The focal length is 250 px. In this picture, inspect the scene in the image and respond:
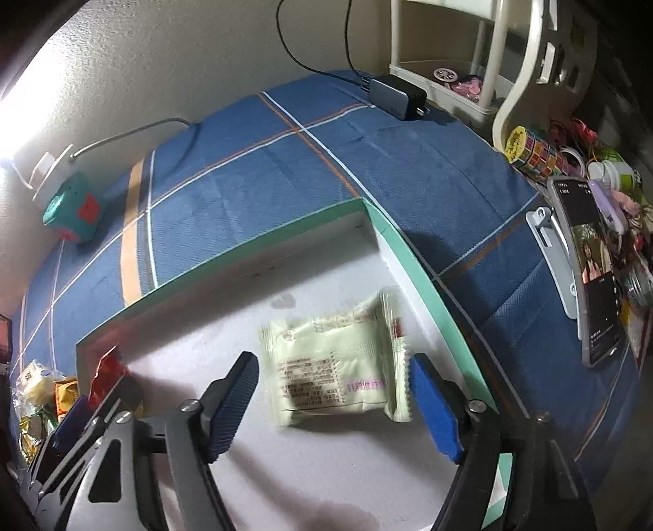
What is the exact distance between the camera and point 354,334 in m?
0.137

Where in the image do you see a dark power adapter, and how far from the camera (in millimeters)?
[394, 96], 231 millimeters

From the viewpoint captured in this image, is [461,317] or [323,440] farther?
[461,317]

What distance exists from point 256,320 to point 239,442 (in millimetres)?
86

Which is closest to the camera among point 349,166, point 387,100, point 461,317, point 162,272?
point 461,317

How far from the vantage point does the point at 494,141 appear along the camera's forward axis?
0.234 m

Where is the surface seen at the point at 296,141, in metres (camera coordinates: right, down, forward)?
(-0.037, -0.160, 0.241)

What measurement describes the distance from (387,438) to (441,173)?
0.229m

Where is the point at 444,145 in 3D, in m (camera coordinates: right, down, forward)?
(0.127, -0.159, 0.228)

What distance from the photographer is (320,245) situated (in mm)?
182

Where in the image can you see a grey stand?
[557, 272]

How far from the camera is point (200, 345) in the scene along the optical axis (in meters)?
0.162

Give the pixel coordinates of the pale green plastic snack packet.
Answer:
(335, 364)

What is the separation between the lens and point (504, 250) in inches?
6.85

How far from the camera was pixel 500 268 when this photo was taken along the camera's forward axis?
168mm

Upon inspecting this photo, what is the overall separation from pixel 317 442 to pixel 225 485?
0.254 feet

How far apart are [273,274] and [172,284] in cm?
7.6

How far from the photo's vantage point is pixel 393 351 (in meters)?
0.135

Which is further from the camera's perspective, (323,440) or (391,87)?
(391,87)

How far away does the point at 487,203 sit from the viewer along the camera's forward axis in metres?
0.193
